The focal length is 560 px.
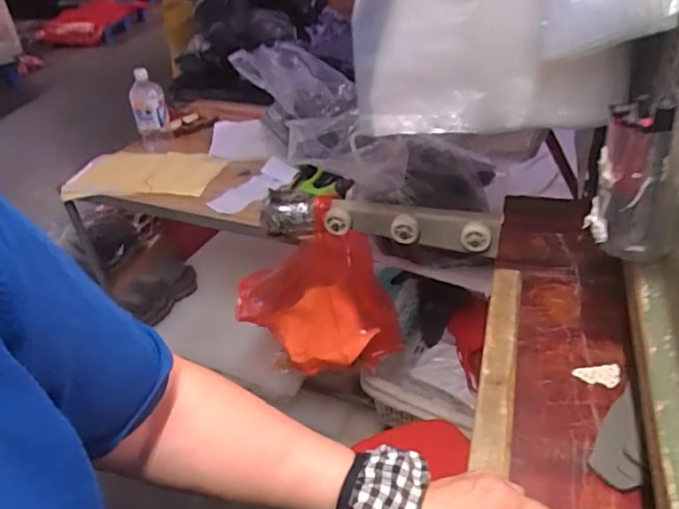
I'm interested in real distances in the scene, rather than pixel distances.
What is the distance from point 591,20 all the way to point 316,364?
0.748m

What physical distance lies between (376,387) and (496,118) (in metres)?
0.733

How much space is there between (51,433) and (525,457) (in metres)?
0.394

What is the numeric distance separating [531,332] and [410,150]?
564 mm

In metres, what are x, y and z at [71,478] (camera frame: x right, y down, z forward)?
(-0.122, 0.102, 0.256)

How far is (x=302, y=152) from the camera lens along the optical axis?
3.506ft

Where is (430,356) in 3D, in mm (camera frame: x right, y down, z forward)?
(222, 250, 1374)

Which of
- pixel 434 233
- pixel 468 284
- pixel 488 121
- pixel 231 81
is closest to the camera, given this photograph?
pixel 488 121

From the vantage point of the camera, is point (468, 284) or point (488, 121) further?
point (468, 284)

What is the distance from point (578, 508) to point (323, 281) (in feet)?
2.231

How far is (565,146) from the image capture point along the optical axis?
3.267 feet

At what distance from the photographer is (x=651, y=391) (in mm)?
436

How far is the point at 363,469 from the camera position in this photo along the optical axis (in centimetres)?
40.0

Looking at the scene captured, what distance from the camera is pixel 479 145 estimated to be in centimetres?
94.0

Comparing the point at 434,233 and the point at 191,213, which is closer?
the point at 434,233

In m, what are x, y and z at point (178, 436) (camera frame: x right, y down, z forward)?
(-0.110, 0.125, 0.386)

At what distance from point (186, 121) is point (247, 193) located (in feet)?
1.262

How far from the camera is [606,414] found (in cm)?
52.3

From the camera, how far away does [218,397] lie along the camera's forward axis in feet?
1.349

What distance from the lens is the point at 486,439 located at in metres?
0.497

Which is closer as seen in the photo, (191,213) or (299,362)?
(299,362)

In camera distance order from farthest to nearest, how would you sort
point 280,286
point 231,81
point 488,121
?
1. point 231,81
2. point 280,286
3. point 488,121

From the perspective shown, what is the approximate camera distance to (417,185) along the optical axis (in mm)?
1005
